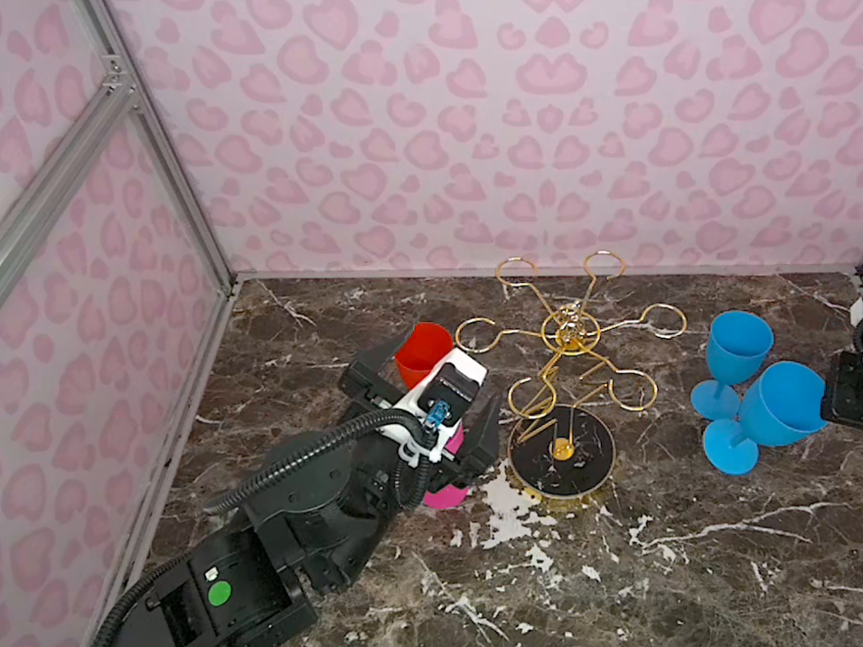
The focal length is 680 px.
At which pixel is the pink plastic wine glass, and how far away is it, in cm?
(449, 497), 95.1 cm
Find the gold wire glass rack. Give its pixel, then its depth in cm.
(558, 448), 96.7 cm
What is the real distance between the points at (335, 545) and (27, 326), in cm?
59.5
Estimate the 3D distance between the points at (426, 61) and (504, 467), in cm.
59.3
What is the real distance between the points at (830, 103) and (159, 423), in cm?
115.1
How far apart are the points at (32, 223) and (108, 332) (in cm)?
24.0
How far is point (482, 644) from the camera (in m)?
0.831
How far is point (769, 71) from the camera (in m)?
0.982
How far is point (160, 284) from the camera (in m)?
1.080
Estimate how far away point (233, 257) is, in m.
1.249
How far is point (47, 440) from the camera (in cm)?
82.3
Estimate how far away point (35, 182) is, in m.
0.784
